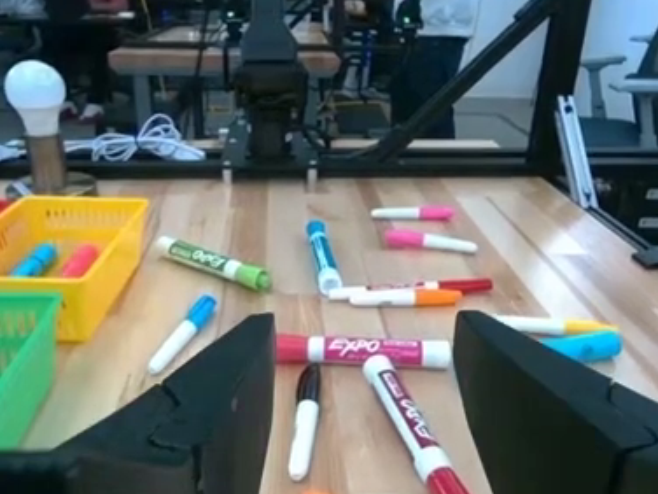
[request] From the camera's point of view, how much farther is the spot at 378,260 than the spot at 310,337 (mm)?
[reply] It's 142 mm deeper.
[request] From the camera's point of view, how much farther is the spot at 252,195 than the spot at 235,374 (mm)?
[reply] It's 588 mm deeper.
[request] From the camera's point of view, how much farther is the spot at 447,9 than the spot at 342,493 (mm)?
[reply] It's 1653 mm deeper.
